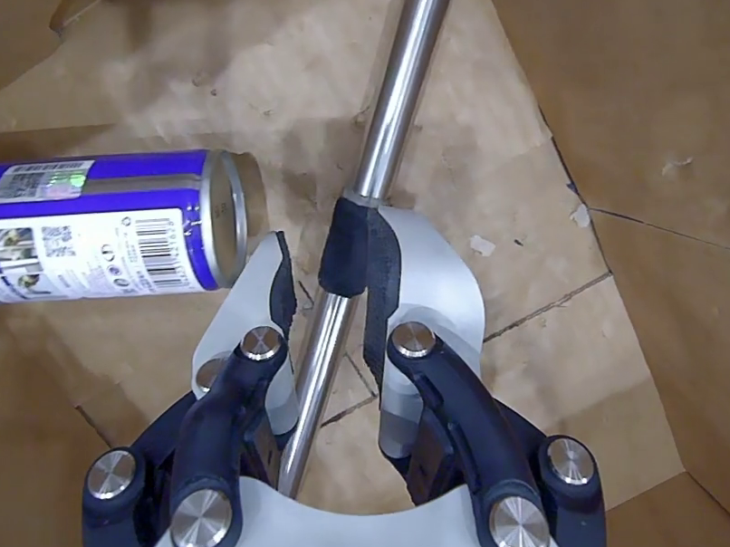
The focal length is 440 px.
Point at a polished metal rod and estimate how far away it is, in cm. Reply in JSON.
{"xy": [401, 71], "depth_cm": 14.4}
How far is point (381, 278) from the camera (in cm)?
9.5
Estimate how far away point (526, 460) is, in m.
0.069
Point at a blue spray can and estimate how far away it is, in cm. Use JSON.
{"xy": [68, 229], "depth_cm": 11.8}
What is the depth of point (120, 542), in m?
0.062
